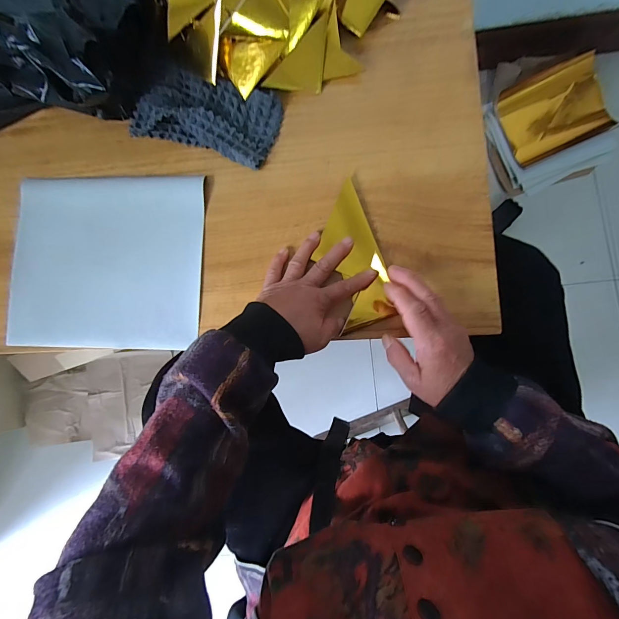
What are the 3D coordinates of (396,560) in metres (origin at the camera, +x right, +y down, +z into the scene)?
(0.054, 0.154, 0.195)

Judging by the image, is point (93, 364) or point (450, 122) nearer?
point (450, 122)

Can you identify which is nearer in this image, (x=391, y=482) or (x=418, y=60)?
(x=391, y=482)

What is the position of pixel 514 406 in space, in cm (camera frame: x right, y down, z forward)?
(17.6, 8.3, 27.3)

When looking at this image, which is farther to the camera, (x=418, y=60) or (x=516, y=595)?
(x=418, y=60)

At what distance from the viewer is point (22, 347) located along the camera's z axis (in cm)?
40.2

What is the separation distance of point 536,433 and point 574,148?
853 mm

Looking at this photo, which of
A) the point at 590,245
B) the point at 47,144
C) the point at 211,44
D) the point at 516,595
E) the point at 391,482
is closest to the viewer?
the point at 516,595

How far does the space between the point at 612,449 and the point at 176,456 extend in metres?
0.344

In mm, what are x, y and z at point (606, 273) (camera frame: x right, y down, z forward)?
(708, -87, 756)

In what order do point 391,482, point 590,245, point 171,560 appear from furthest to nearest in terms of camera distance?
point 590,245 > point 391,482 > point 171,560

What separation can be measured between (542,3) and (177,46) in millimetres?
797

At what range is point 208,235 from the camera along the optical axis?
1.263ft

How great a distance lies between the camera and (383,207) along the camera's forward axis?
0.367 m

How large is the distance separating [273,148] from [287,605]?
422 millimetres

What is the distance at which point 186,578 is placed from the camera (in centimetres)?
21.5

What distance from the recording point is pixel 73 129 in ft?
1.369

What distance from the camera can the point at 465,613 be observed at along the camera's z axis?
0.561ft

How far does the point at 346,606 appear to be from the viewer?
0.612 ft

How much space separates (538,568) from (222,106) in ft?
1.642

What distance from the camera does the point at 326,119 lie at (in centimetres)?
38.3

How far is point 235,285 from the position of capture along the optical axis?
377 mm

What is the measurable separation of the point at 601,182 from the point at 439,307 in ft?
2.641
